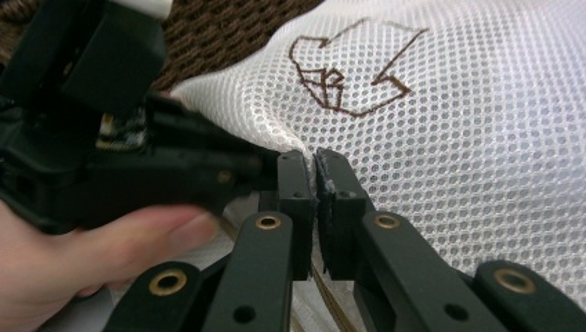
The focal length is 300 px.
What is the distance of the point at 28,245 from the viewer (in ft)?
0.336

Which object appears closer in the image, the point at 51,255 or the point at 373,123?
the point at 51,255

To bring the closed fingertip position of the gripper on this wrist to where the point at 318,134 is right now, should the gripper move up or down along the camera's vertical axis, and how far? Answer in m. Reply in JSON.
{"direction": "up", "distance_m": 0.022}

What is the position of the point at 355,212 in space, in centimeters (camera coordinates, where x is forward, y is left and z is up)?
(8.0, -1.7, -1.2)

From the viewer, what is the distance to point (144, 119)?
0.434 ft

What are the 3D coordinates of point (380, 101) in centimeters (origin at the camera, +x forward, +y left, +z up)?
(14.7, -4.3, 3.1)

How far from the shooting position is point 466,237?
0.116 metres

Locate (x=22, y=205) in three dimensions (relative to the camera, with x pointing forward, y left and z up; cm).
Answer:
(9.9, 9.0, -1.3)

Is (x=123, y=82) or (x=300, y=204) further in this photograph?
(x=123, y=82)

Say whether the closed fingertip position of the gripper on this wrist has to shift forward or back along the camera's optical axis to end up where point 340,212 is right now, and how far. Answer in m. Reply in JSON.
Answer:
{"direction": "back", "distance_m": 0.033}

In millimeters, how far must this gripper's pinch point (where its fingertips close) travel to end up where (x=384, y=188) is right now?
37

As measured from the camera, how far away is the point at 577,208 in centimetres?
10.5

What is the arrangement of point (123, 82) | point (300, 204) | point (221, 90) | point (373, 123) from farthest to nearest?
1. point (221, 90)
2. point (373, 123)
3. point (123, 82)
4. point (300, 204)

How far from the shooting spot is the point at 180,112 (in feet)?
0.514

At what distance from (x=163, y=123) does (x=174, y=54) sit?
0.132m

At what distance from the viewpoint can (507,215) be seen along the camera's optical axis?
4.50 inches

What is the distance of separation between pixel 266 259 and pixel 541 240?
0.349 feet

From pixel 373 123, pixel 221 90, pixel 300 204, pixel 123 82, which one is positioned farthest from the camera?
pixel 221 90

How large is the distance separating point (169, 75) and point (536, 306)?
0.267 meters

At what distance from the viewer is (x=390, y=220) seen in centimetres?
7.5

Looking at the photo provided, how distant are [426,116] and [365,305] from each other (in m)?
0.094

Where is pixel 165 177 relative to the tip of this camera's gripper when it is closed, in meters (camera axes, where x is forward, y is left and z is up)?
(0.004, 0.058, 0.002)

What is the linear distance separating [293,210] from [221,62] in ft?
0.790

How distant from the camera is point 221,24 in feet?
0.885

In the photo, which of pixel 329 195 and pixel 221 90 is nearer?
pixel 329 195

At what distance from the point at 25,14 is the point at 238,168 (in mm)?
165

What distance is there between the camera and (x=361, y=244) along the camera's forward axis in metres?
0.075
